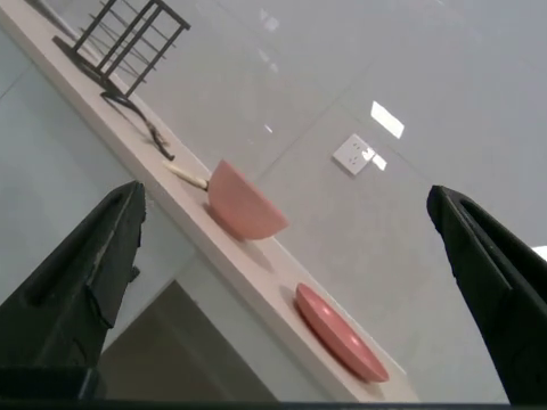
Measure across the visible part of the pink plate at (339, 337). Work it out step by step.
Real size ≈ 15.1 cm
Edges: (296, 290), (379, 382)
Apparent size = sqrt((379 - 296)^2 + (382 - 290)^2) = 124 px
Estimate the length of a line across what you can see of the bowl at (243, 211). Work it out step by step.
Real size ≈ 12.1 cm
Edges: (210, 178), (268, 236)
Apparent size = sqrt((268 - 210)^2 + (236 - 178)^2) = 82 px
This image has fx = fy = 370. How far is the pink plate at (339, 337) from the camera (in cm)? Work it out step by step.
Depth = focal length * real size / apparent size = 370 * 15.1 / 124 = 45.1 cm
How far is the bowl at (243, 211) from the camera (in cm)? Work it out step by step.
Depth = focal length * real size / apparent size = 370 * 12.1 / 82 = 54.6 cm
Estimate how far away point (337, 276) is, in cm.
96.1
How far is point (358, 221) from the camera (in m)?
0.966
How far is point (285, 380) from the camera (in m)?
0.401
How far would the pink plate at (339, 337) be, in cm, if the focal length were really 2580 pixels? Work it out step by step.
Depth = focal length * real size / apparent size = 2580 * 15.1 / 124 = 314.2 cm
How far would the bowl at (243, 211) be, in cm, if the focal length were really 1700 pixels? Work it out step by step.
Depth = focal length * real size / apparent size = 1700 * 12.1 / 82 = 250.9 cm
